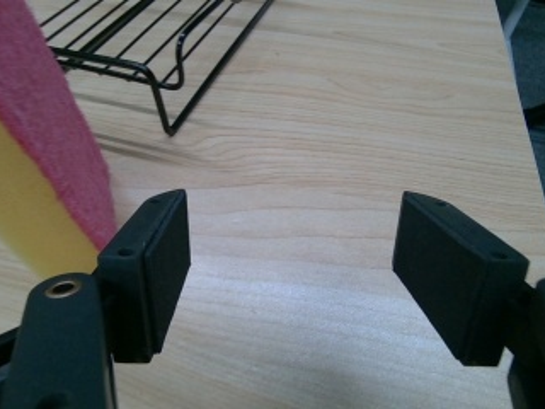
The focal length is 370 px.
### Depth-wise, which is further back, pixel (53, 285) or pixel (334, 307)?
Pixel (334, 307)

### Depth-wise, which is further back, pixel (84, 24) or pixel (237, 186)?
Pixel (84, 24)

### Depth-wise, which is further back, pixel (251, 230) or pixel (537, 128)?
Pixel (537, 128)

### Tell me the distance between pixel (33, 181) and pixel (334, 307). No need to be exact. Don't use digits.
Twelve centimetres

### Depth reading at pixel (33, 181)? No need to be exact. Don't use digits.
Eleven centimetres

